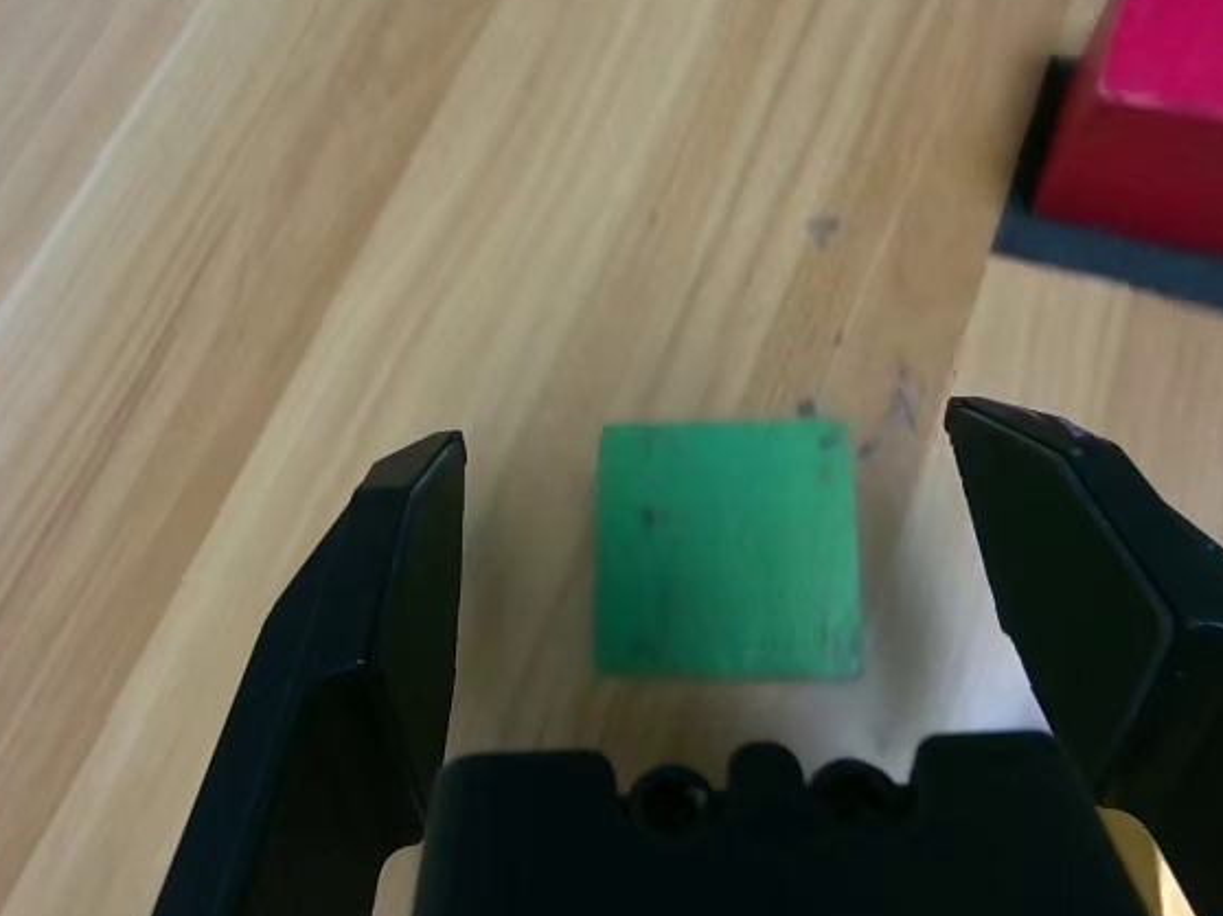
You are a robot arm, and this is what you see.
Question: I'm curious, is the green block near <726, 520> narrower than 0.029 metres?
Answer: No

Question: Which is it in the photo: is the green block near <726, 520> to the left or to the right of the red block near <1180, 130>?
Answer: left

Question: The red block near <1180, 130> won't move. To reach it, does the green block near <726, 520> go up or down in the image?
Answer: up

